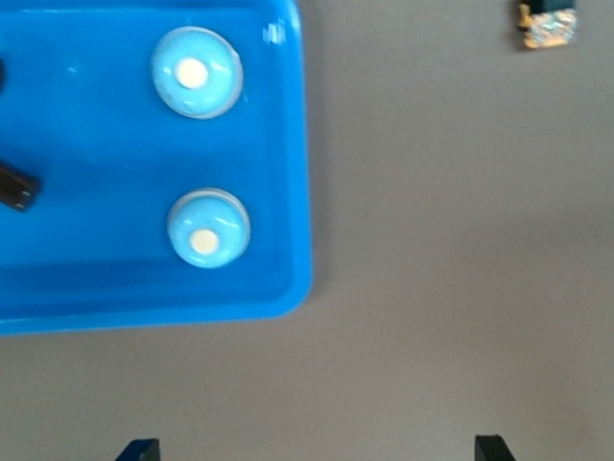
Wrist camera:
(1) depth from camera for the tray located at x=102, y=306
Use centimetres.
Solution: 45.0 cm
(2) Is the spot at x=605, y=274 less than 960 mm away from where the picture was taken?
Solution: yes
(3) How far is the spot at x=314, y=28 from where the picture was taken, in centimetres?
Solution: 41.1 cm
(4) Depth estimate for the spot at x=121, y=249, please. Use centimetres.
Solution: 45.5 cm
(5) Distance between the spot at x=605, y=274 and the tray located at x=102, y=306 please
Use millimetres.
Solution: 448 mm
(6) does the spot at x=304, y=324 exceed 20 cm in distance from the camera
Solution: yes
